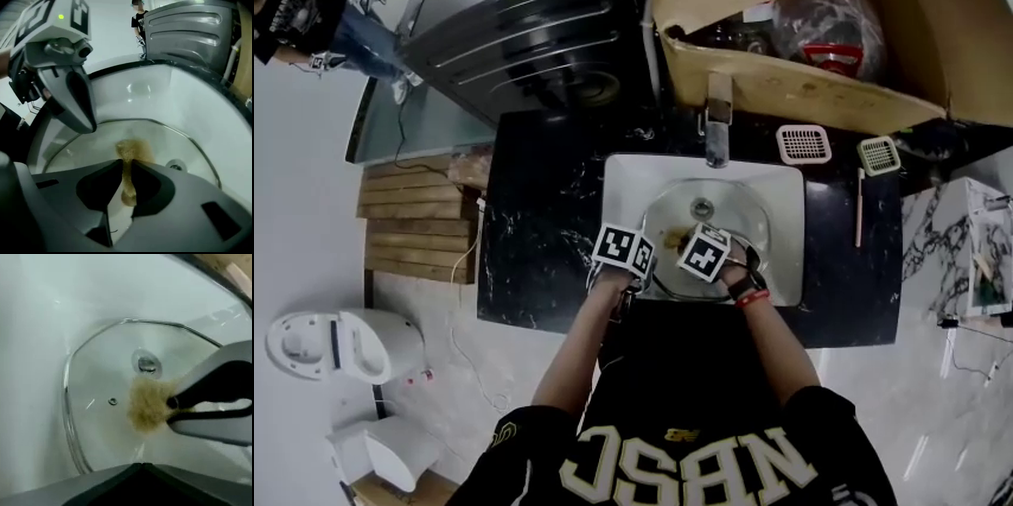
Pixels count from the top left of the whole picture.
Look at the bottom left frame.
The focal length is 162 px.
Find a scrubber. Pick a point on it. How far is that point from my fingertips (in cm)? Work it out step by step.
Where the fingertips would meet: at (150, 461), depth ≈ 11.0 cm
Scrubber: at (144, 406), depth ≈ 15.0 cm
Forward = object depth - fingertip depth = 15.0 - 11.0 = 4.0 cm
Right of the fingertips ≈ -0.3 cm
Down from the fingertips ≈ -3.5 cm
Distance = √(forward² + right² + down²) = √(4.0² + (-0.3)² + (-3.5)²) = 5.3 cm
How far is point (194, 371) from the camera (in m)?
0.157
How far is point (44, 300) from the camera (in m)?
0.165
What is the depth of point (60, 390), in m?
0.146
